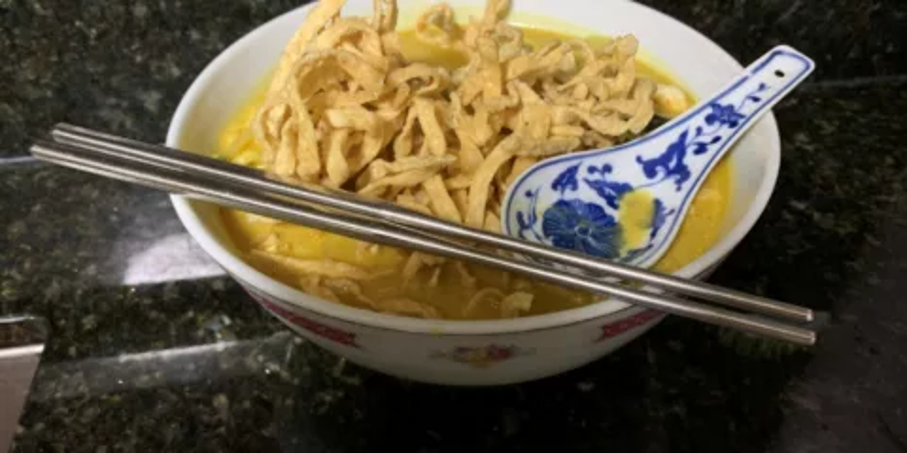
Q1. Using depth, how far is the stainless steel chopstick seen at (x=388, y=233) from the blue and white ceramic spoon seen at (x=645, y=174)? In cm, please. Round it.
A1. The straight-line distance between the stainless steel chopstick seen at (x=388, y=233) and the blue and white ceramic spoon seen at (x=645, y=174) is 12 cm.

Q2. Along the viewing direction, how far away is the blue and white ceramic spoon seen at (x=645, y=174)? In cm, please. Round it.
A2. The blue and white ceramic spoon seen at (x=645, y=174) sits 46 cm from the camera.

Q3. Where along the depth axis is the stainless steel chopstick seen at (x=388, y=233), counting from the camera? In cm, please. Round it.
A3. The scene depth at the stainless steel chopstick seen at (x=388, y=233) is 37 cm.

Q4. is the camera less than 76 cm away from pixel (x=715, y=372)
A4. Yes.

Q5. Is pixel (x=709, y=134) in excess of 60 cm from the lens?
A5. No.

